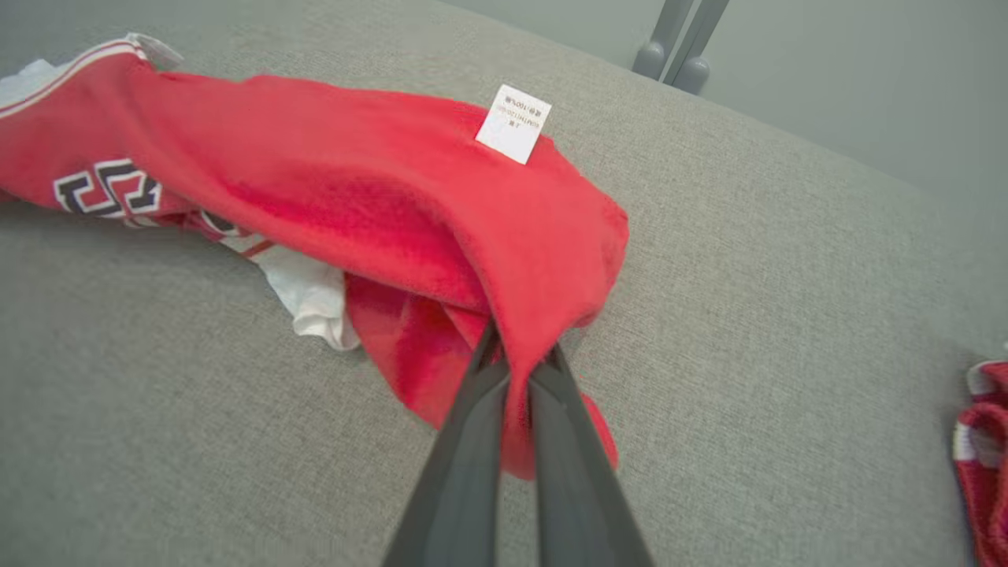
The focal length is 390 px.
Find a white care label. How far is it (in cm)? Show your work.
Position in the image: (509, 131)
Edges: (489, 111), (538, 135)
Size in pixels = sqrt((538 - 489)^2 + (135 - 111)^2) = 55 px
Real size: about 2.5 cm
Distance from the camera = focal length * real size / size in pixels = 390 * 2.5 / 55 = 17.7 cm
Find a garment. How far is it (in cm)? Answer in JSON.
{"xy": [355, 201], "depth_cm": 12.0}
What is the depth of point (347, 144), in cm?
13.7
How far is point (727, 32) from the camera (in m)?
0.514
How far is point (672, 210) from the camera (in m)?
0.244
